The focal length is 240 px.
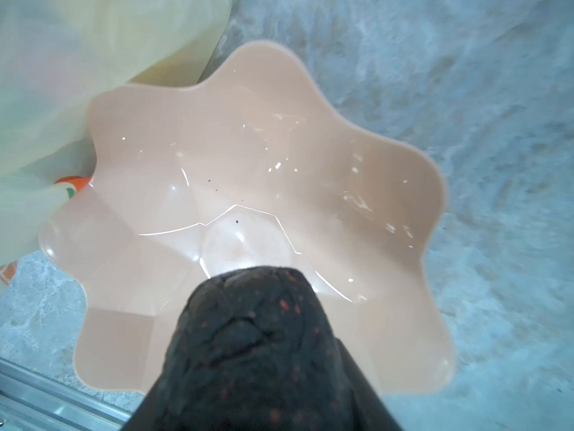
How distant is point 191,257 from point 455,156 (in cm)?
21.5

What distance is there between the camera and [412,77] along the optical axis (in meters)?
0.177

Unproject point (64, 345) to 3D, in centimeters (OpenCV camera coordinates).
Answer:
(-24.4, 13.3, 23.9)

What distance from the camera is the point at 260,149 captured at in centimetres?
17.4

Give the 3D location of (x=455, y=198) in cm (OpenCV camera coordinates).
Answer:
(12.0, -1.2, 18.8)

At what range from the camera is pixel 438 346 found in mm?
135

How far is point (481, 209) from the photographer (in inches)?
7.41

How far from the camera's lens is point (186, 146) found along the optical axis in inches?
6.89

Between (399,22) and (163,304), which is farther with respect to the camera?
(163,304)

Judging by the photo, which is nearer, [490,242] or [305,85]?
[305,85]

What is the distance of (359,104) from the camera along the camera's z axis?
7.14 inches

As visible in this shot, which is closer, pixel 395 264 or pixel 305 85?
pixel 305 85

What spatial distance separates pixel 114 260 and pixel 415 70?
0.255m

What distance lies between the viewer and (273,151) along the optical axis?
0.174 m

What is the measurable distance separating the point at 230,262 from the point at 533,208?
222 millimetres

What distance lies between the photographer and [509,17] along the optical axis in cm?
16.9

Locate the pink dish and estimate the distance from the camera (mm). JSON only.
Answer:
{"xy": [304, 149], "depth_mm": 165}

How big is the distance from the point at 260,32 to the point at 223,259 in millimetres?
166
